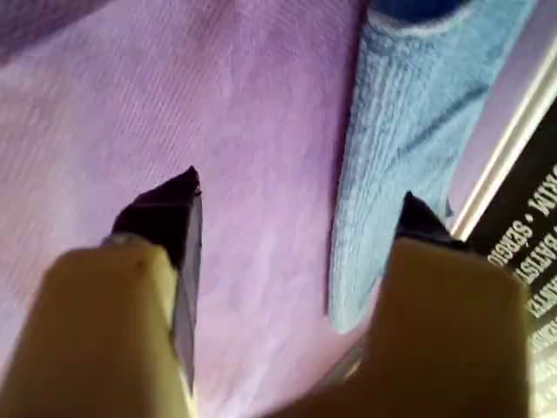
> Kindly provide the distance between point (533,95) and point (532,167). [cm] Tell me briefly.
Close to 16 cm.
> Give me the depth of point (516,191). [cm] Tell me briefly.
Close to 60 cm.
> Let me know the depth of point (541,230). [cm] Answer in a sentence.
Point (541,230) sits about 62 cm away.
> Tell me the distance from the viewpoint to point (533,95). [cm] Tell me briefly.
Looks like 44 cm.
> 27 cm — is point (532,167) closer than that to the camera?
no
